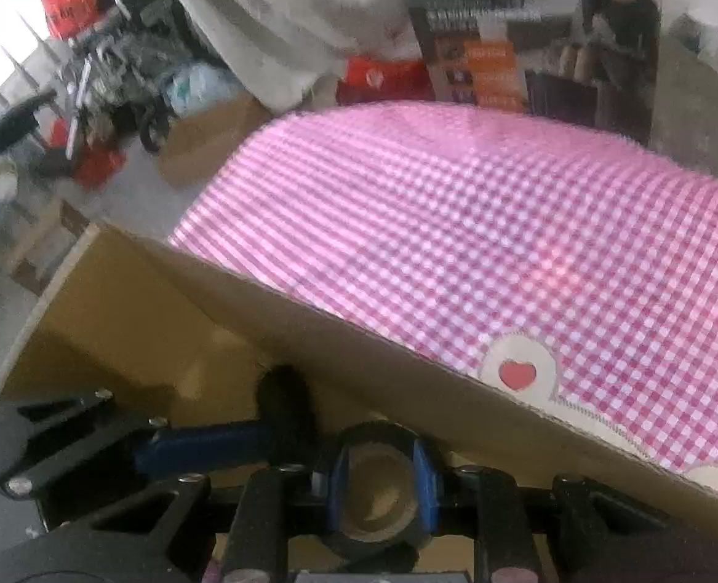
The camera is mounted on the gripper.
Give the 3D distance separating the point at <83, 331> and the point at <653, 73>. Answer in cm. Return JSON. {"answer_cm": 80.8}
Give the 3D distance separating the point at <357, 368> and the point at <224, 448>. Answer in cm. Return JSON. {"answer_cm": 5.9}
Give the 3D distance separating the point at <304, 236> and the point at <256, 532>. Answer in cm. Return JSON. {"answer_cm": 25.2}
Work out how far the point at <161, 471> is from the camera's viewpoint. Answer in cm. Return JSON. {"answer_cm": 14.3}
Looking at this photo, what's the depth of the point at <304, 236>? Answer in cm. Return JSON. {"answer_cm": 30.6}
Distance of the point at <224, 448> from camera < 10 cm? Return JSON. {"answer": false}
